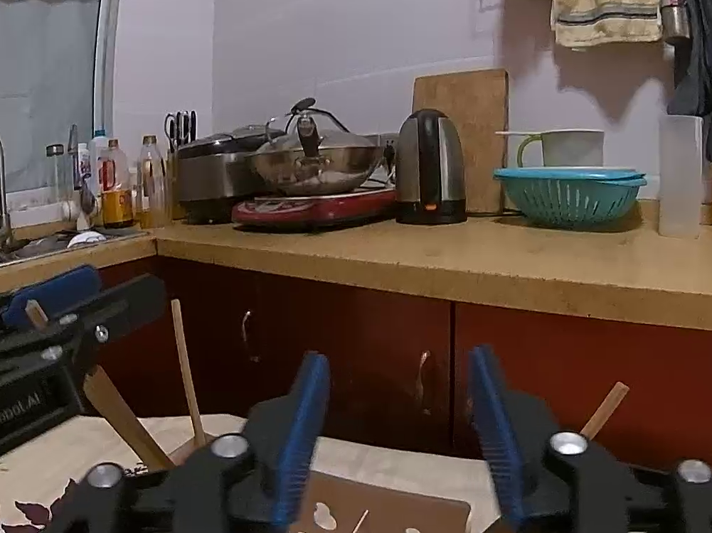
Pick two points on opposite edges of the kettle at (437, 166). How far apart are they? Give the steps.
Actual span: about 13.5 cm
Endpoints: (396, 166), (463, 166)
Span in pixels = 463 - 396 = 67 px
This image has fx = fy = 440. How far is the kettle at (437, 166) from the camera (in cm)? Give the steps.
Distance = focal length * actual span / span in pixels = 440 * 13.5 / 67 = 88.7 cm
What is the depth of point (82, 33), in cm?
122.1
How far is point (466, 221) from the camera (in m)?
0.884
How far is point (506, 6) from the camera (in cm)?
94.1
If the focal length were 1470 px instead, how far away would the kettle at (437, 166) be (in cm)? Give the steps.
Distance = focal length * actual span / span in pixels = 1470 * 13.5 / 67 = 296.2 cm
